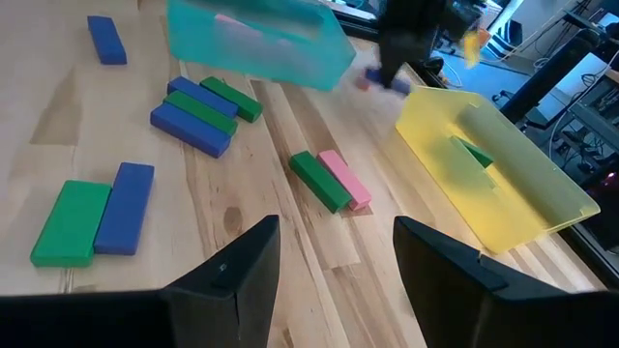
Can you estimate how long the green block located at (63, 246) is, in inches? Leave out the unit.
2.4
